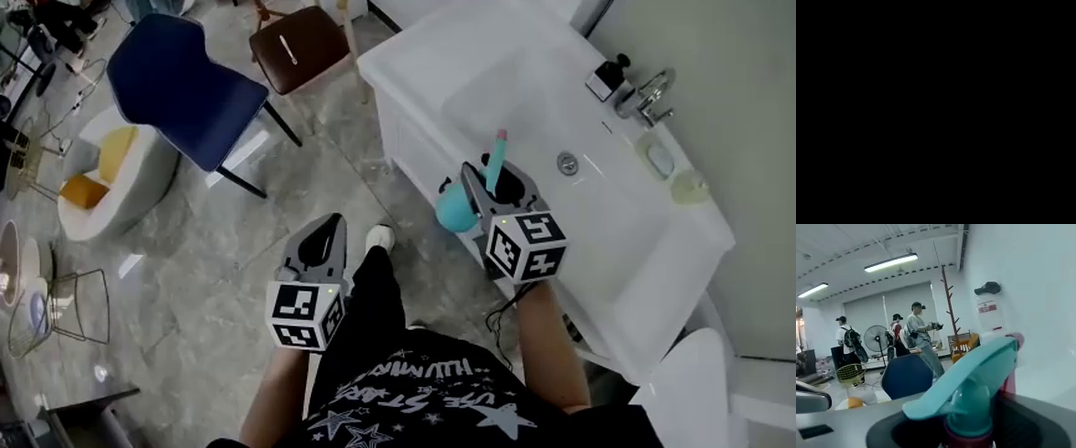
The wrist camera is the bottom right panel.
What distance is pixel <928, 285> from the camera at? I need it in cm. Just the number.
439.1
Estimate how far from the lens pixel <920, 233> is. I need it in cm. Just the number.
245.7
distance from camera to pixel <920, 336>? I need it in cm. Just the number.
272.1
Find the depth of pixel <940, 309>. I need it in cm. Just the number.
438.9
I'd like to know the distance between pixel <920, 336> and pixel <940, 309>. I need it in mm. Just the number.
1927
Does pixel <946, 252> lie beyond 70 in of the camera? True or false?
True.
